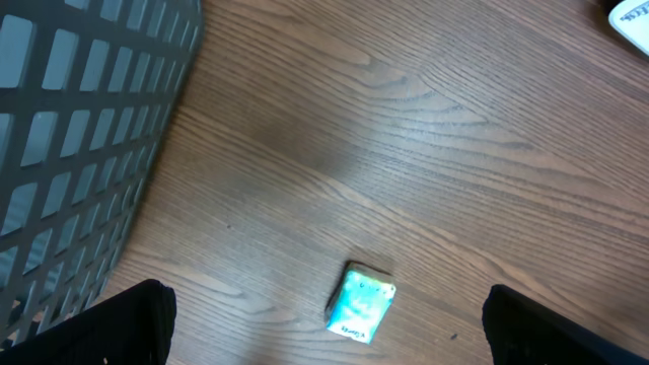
### how much further does the gripper need to advance to be level with the grey plastic basket near 97,55
[centimeters] Return JSON.
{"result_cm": 9.9}

### What direction, left or right, puts the gripper in line with the grey plastic basket near 97,55? Return JSON.
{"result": "left"}

### Should the gripper go up or down in the onboard camera view so it's aimed squarely at the grey plastic basket near 97,55? Return JSON.
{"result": "up"}

